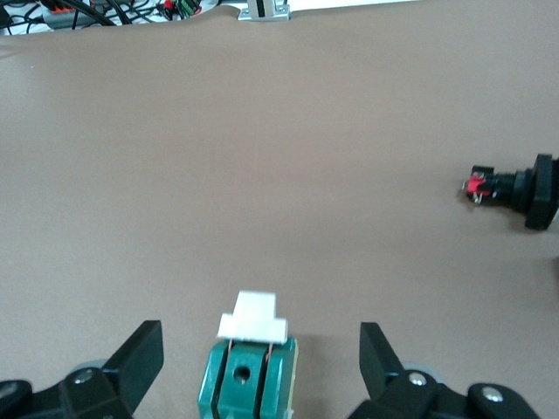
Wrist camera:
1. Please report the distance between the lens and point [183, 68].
466 millimetres
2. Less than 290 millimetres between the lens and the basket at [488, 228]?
I don't see the basket anywhere in the frame.
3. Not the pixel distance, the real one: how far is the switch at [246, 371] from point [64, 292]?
184 millimetres
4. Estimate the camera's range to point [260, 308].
194 millimetres
